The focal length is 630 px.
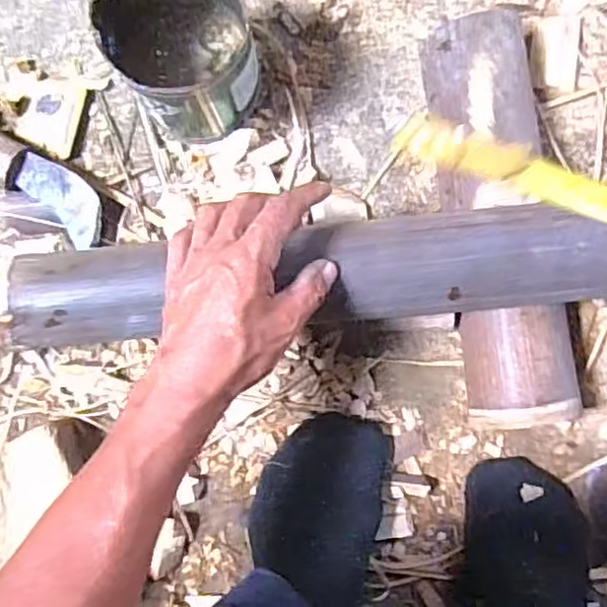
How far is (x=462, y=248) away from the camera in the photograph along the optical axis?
16.78 inches

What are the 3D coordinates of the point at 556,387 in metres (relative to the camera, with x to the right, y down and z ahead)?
(0.184, 0.062, 0.466)

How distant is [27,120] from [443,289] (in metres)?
0.366

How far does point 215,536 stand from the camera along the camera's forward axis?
532mm

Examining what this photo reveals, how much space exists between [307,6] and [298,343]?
27.6 centimetres

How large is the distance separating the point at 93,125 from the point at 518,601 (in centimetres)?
52.1

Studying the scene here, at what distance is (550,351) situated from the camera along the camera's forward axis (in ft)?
1.535

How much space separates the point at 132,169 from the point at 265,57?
0.470 ft

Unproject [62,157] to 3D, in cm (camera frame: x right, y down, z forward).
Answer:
(-20.0, -12.1, 52.2)

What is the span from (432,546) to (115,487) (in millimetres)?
310

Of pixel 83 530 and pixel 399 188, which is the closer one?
pixel 83 530

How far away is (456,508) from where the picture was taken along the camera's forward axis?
0.527 m

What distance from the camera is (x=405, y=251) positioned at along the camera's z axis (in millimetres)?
428

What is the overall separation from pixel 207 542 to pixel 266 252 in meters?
0.286

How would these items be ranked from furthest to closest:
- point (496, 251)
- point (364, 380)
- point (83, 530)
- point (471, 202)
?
point (364, 380), point (471, 202), point (496, 251), point (83, 530)

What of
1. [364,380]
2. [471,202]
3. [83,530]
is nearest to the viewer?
[83,530]

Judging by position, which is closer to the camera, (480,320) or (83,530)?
(83,530)

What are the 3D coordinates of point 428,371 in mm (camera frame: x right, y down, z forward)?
(103, 58, 529)

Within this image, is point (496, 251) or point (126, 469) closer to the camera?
point (126, 469)

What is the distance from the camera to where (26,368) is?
527 mm

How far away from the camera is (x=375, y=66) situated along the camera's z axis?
53.0cm

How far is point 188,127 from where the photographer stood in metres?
0.514

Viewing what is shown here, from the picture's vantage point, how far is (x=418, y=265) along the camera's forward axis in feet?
1.408
